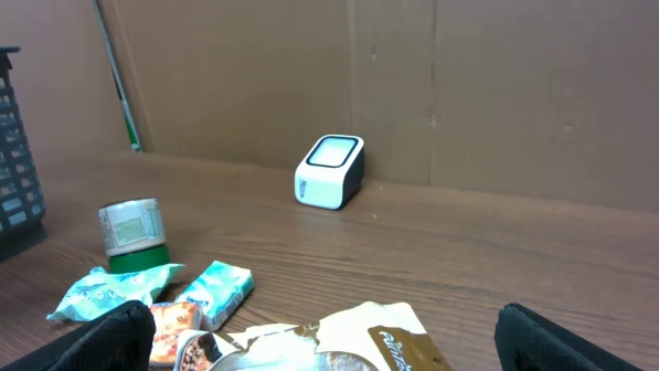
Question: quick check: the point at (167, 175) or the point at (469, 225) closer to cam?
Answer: The point at (469, 225)

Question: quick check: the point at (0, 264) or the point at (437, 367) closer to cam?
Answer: The point at (437, 367)

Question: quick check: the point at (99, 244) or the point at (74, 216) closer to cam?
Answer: The point at (99, 244)

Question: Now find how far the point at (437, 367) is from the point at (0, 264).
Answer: 59.3 cm

